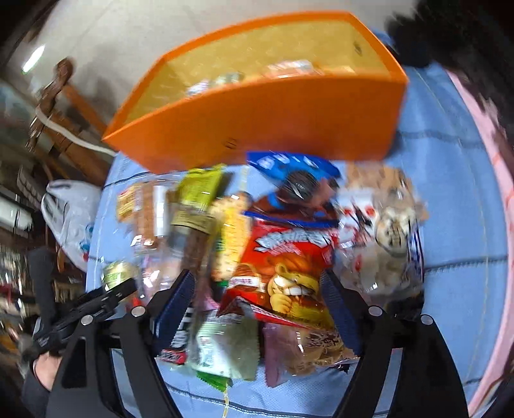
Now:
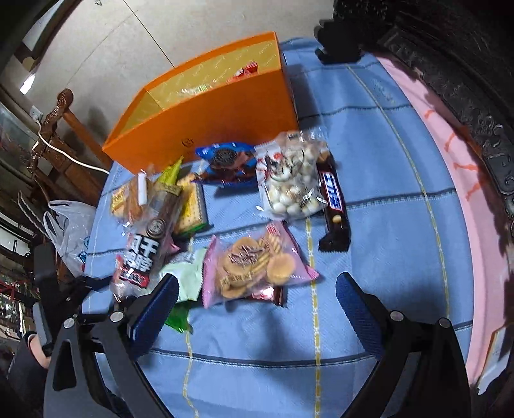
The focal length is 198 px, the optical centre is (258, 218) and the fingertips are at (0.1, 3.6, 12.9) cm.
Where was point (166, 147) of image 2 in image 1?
[196, 142]
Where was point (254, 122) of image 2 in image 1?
[335, 137]
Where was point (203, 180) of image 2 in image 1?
[263, 213]
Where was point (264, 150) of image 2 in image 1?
[352, 197]
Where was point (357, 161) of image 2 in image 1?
[441, 210]
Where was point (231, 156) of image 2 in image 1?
[310, 188]
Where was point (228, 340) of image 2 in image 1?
[274, 396]
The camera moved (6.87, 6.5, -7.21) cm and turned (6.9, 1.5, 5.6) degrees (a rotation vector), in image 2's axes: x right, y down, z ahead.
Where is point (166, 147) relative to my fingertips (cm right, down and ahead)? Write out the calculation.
In image 1: (196, 142)
Lens distortion: too large to triangulate
Depth ~ 28.1 cm
Right of the camera ~ -14.9 cm
Down from the camera ~ -11.5 cm
Offset = (right, down, depth) - fingertips = (-14.9, -11.5, 28.1) - (0.1, 3.6, 12.9) = (-15.0, -15.1, 15.2) cm
If I closed now, would that point be between the fingertips? no
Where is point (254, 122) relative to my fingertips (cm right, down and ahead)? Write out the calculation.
In image 1: (335, 137)
Lens distortion: too large to triangulate
Depth ~ 24.4 cm
Right of the camera ~ -0.5 cm
Down from the camera ~ -12.8 cm
Offset = (right, down, depth) - fingertips = (-0.5, -12.8, 24.4) - (0.1, 3.6, 12.9) = (-0.6, -16.4, 11.5) cm
If I closed now, would that point be between the fingertips? no
